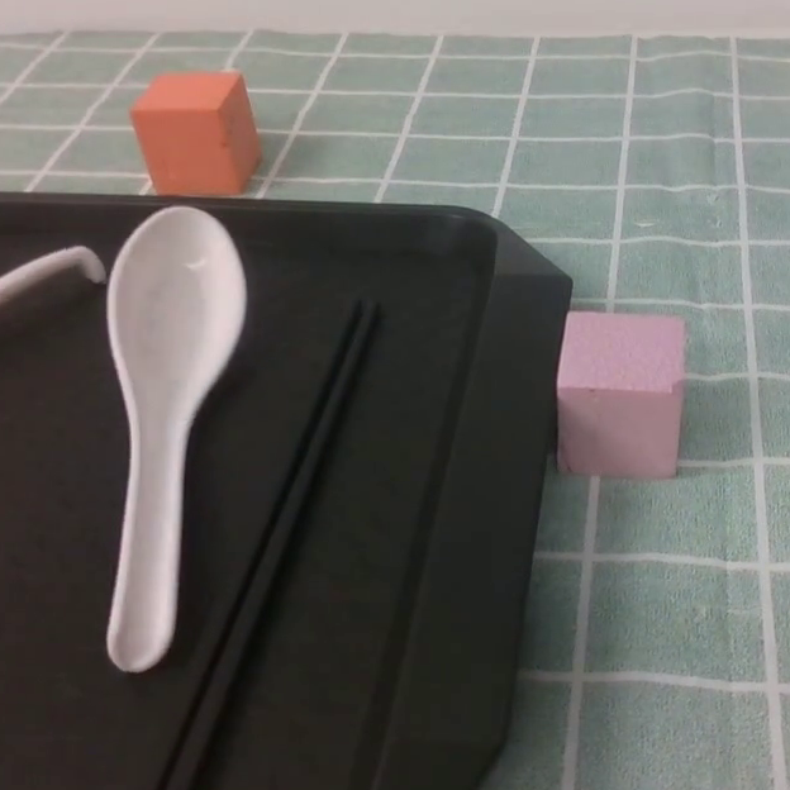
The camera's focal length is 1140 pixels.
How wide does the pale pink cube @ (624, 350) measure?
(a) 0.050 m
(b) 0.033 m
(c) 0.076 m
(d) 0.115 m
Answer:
(b)
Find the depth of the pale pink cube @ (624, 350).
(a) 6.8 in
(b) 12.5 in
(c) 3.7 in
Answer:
(b)
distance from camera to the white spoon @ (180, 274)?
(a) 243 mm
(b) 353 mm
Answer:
(b)
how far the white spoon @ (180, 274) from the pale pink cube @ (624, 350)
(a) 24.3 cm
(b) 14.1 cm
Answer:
(b)
